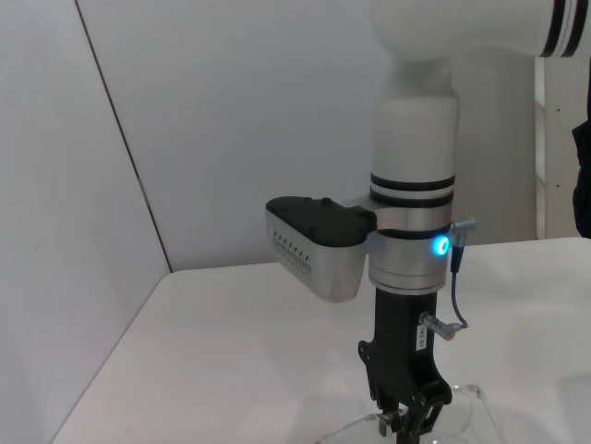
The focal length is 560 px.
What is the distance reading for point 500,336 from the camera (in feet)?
1.918

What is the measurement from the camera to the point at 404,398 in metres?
0.422

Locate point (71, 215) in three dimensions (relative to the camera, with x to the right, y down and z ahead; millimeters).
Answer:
(-250, -10, 650)

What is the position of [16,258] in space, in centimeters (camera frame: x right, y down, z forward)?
(-26.7, 3.3, 55.5)

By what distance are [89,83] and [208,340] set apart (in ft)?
1.160

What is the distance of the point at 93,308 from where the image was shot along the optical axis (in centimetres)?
68.0

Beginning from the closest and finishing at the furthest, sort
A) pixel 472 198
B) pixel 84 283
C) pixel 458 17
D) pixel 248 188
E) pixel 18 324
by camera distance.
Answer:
pixel 458 17
pixel 18 324
pixel 84 283
pixel 248 188
pixel 472 198

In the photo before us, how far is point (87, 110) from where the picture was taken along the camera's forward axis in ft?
2.300

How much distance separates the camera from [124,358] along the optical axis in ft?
2.272

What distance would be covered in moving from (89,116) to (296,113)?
26.3 cm

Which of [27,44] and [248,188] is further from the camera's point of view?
[248,188]

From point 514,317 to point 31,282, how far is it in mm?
505

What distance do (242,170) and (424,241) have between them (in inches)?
18.43

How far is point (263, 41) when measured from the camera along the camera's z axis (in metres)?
0.712

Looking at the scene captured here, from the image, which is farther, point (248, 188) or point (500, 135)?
point (500, 135)

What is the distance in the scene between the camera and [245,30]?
2.319 feet

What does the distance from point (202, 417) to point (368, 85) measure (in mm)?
448

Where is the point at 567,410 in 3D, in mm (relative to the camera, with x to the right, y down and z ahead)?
(237, 159, 485)

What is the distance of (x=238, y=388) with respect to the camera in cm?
59.8

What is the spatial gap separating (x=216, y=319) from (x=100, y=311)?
5.60 inches

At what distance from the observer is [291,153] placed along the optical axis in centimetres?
77.8

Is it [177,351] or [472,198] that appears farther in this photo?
[472,198]

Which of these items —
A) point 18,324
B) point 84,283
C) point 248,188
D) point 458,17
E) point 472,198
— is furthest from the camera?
point 472,198
